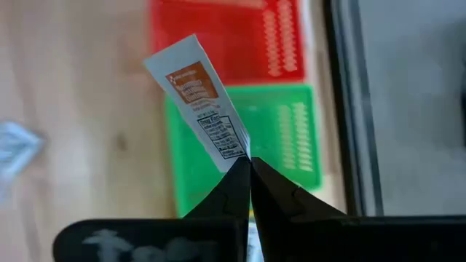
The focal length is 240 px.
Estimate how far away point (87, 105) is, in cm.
22.6
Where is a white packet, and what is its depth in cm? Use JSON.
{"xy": [180, 68], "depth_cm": 9.1}
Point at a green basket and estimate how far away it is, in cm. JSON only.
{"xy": [274, 108], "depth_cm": 29.6}
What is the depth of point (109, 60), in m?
0.234
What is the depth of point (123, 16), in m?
0.239
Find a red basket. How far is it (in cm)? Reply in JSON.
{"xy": [245, 29], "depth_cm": 29.6}
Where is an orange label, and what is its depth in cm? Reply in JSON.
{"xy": [190, 80], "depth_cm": 9.3}
